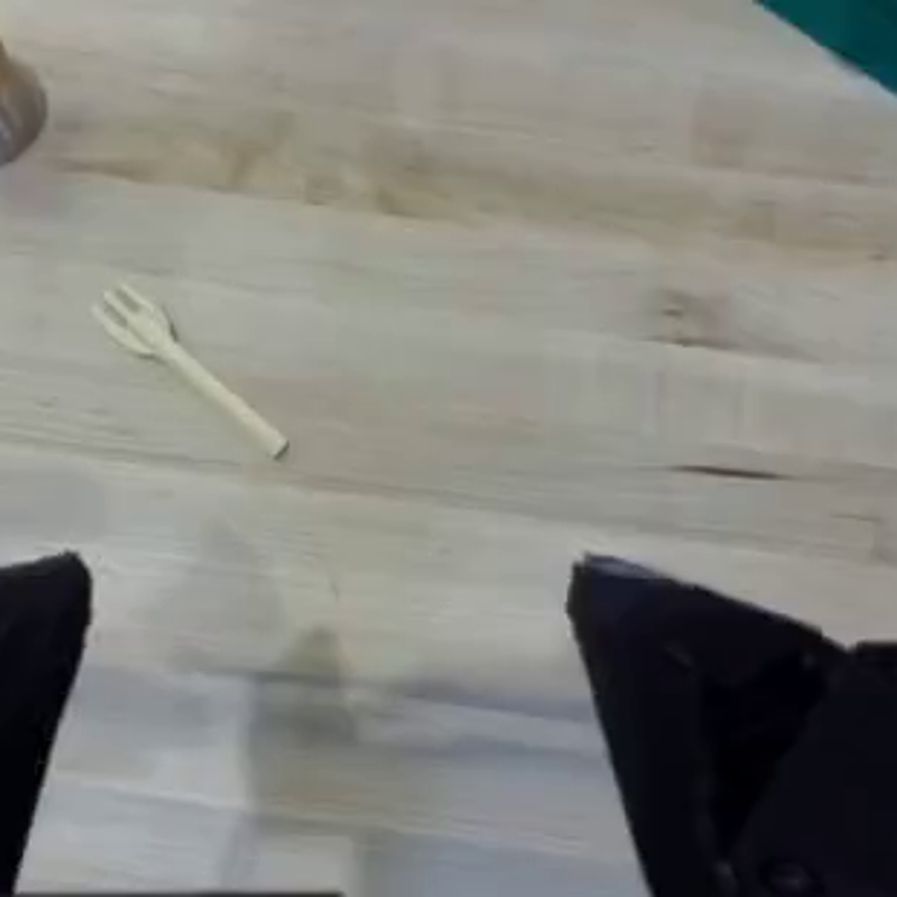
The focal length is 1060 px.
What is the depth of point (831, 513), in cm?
48.8
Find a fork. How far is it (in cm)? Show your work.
Pixel: (128, 313)
Opposite edges: (104, 298), (265, 417)
Apparent size = √((265 - 104)² + (417 - 298)²) = 200 px
Physical size ≈ 9.5 cm
Depth = focal length × physical size / apparent size = 1060 × 9.5 / 200 = 50.4 cm
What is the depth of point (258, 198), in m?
0.51
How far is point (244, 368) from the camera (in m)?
0.49
